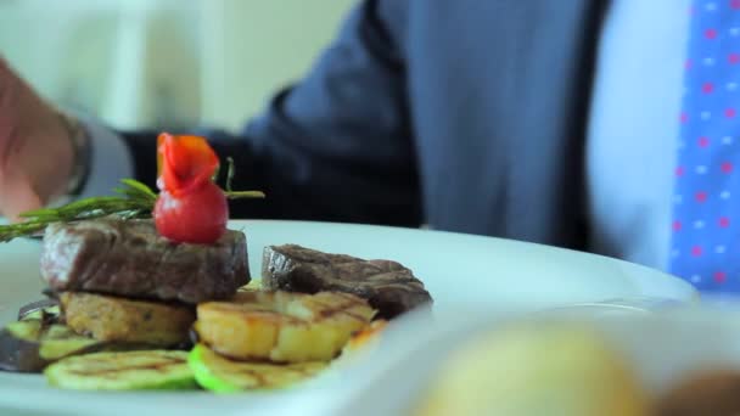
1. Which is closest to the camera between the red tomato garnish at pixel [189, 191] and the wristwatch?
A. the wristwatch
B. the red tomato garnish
B.
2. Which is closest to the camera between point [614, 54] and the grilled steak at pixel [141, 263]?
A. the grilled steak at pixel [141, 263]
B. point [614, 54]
A.
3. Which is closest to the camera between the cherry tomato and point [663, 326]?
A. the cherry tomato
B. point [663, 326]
B.
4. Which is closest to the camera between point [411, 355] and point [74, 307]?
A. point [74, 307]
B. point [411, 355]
B.
